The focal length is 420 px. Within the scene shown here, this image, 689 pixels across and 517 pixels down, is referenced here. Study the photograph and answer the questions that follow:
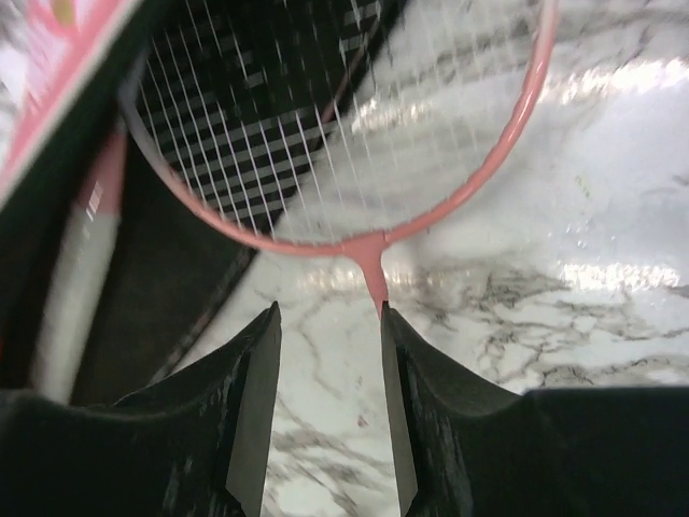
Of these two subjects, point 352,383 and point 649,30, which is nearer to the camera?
point 649,30

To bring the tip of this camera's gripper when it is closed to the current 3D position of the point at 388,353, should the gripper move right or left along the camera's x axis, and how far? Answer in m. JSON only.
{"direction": "right", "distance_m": 0.018}

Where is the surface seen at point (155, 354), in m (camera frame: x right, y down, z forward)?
(-0.142, 0.070, 0.312)

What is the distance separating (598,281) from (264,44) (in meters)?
0.21

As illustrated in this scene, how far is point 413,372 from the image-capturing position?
89 millimetres

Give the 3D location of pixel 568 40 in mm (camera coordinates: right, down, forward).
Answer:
(96, -96, 181)

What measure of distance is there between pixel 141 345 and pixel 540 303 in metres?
0.27

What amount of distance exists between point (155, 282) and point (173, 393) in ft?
0.76

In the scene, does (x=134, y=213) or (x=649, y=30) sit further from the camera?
(x=134, y=213)

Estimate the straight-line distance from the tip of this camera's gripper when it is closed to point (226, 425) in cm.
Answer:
7.1

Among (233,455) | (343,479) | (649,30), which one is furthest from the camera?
(343,479)

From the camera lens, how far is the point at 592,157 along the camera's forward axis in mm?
190

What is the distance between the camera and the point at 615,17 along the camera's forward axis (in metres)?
0.17

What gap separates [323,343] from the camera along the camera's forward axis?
27.2 centimetres

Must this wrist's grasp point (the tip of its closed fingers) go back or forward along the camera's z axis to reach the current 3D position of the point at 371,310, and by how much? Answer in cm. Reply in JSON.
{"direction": "forward", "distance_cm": 10.4}

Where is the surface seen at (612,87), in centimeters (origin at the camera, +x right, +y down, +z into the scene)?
(11.4, -7.5, 18.0)

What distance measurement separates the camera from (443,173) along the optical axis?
21.6cm

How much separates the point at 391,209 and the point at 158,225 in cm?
15.0

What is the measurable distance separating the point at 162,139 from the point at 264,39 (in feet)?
0.28

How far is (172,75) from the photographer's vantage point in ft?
0.78

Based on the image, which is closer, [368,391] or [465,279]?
[465,279]

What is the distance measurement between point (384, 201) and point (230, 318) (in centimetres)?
14.0

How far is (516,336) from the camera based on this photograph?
0.23 meters

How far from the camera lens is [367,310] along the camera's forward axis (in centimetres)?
25.4

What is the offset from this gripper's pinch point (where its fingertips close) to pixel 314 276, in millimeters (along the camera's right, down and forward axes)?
(-14, -10, 112)

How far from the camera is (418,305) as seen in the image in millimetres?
241

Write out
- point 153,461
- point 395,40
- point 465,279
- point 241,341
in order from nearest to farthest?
point 153,461, point 241,341, point 395,40, point 465,279
